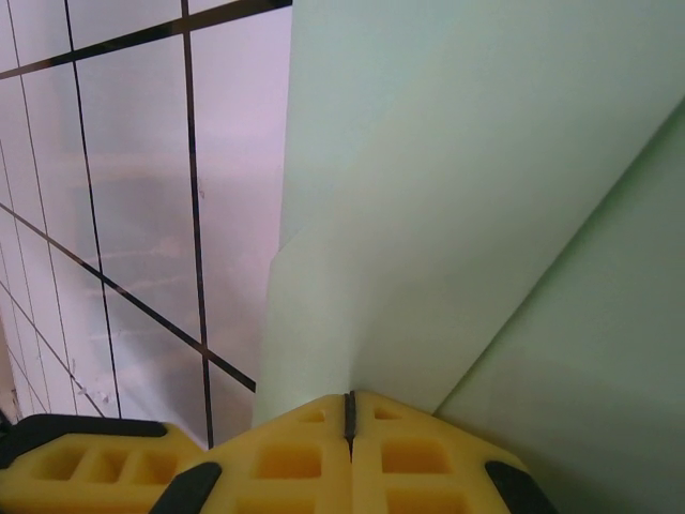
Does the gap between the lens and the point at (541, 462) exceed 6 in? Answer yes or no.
No
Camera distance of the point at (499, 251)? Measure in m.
Looks like 0.066 m.
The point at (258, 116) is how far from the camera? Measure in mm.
It's 101 mm away.
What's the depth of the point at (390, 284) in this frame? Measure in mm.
Depth: 83 mm.
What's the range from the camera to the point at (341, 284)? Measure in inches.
Roughly 3.6 in.
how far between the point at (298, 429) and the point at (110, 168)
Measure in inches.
They're about 5.9 in apart.
